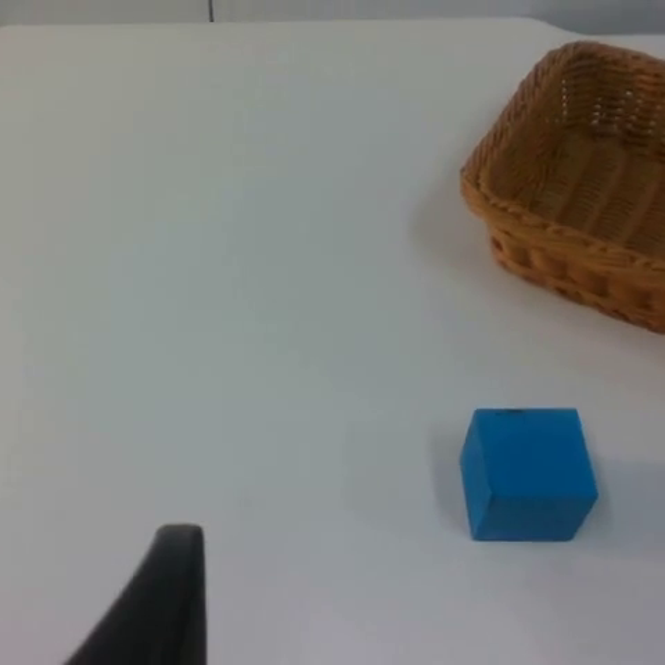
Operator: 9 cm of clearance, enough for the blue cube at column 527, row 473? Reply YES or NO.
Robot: YES.
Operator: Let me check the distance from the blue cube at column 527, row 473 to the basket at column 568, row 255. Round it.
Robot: 14 cm.
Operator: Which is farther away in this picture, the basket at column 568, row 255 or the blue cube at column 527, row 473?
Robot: The basket.
